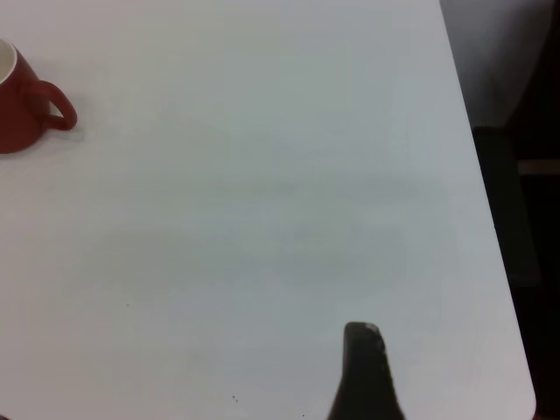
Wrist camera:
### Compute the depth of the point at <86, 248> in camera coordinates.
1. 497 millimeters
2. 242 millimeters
1.

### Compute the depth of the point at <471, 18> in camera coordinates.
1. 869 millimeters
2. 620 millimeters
1.

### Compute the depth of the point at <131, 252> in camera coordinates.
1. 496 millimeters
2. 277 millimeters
1.

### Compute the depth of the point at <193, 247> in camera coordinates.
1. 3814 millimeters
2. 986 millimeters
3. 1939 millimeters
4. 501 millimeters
4.

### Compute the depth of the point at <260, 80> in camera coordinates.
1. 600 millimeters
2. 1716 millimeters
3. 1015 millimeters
1.

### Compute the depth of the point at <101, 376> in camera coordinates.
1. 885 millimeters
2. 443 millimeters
2.

